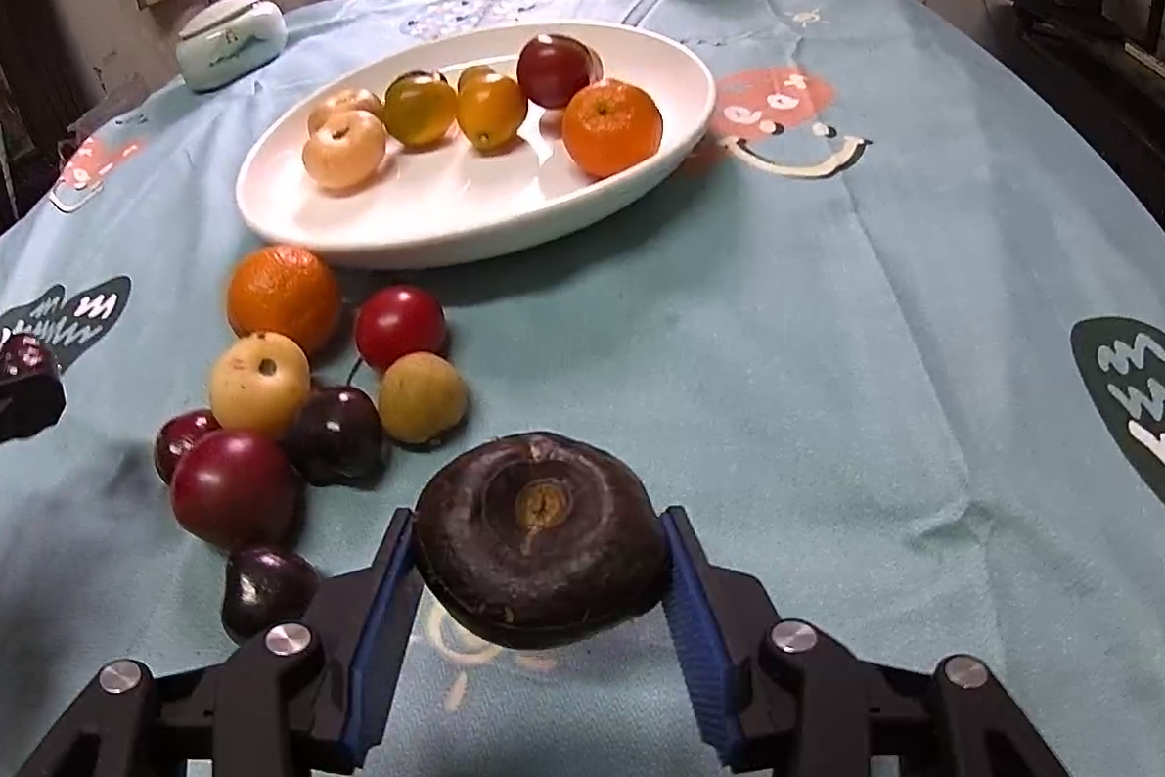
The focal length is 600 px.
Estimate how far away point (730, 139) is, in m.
0.28
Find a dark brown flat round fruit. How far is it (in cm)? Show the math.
Position in the image: (543, 552)
Edges: (426, 583), (646, 495)
Apparent size = √((646 − 426)² + (583 − 495)²) = 237 px
Physical size ≈ 4.3 cm
Depth = focal length × physical size ÷ apparent size = 600 × 4.3 ÷ 237 = 10.9 cm
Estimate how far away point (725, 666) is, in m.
0.07
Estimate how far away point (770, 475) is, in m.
0.16
